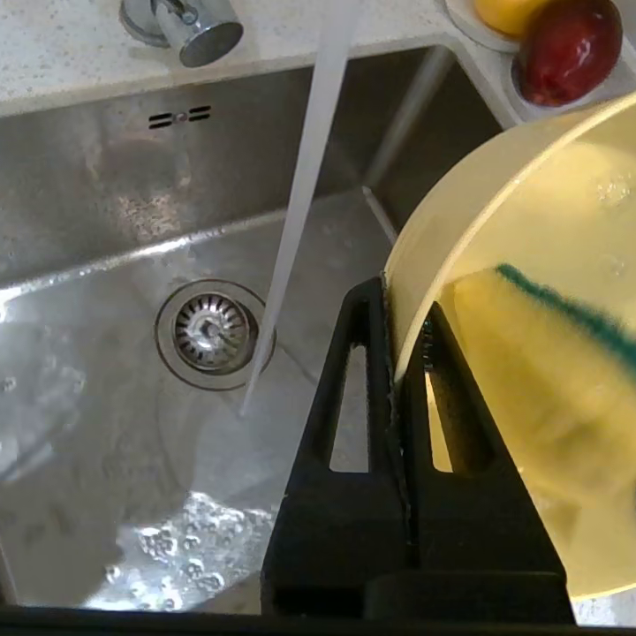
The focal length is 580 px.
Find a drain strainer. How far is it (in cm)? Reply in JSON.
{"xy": [208, 314], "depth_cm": 57.8}
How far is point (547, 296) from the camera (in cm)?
17.4
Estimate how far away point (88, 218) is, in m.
0.491
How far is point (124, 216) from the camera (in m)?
0.511
